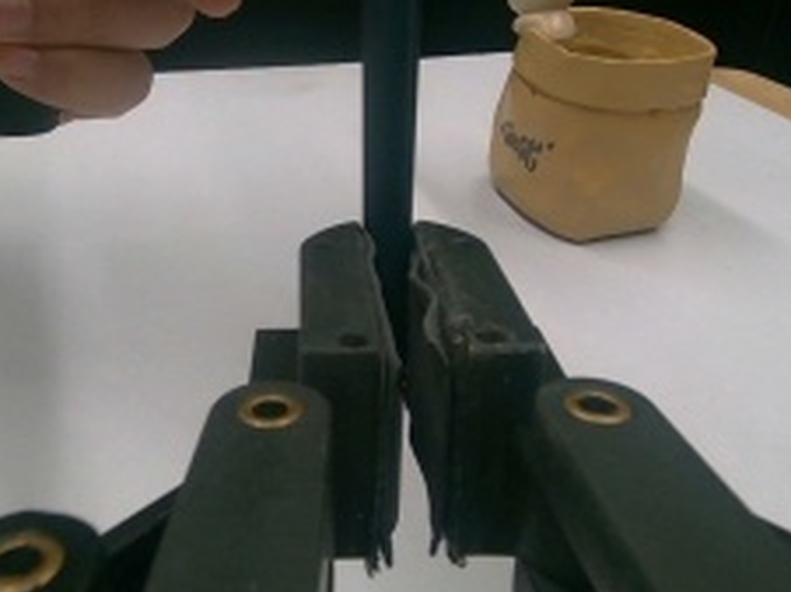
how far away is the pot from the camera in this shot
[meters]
I'd estimate 0.285 metres.
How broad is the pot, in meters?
Something like 0.073 metres.
